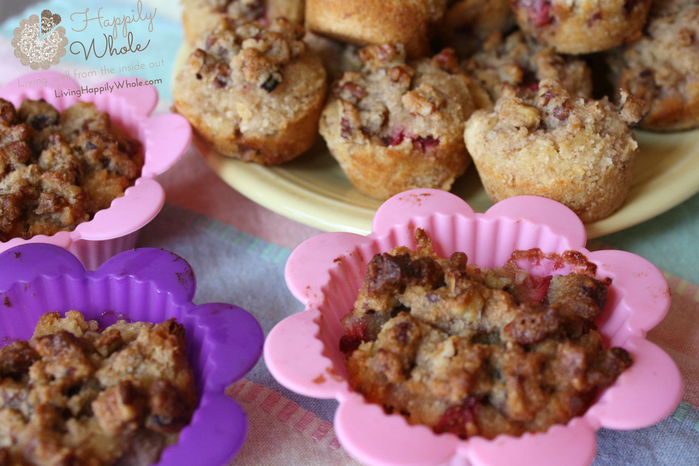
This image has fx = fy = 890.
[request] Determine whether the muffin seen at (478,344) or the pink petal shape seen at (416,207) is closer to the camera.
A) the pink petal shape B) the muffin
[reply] B
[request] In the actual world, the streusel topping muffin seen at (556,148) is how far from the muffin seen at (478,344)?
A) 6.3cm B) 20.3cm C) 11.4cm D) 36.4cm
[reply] A
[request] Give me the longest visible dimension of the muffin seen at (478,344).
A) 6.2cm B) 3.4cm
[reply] A
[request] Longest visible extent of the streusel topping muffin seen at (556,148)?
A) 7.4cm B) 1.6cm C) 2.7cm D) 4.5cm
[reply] D
